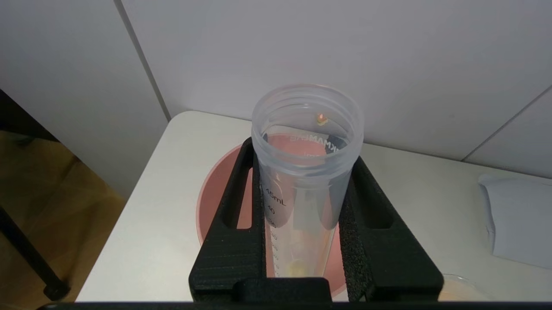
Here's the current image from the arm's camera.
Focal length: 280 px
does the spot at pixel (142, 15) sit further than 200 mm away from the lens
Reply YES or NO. YES
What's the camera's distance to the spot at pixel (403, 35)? 233 mm
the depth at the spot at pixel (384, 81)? 277 mm
